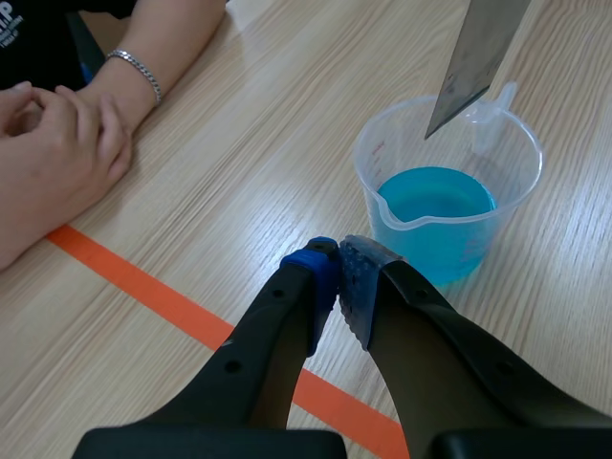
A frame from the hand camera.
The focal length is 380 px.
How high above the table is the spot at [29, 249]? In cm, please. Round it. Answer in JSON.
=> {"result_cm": 0}
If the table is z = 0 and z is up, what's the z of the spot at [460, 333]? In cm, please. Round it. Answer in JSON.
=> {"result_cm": 16}
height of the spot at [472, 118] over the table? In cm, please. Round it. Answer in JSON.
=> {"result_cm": 8}
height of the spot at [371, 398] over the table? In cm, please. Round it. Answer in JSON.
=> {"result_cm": 0}
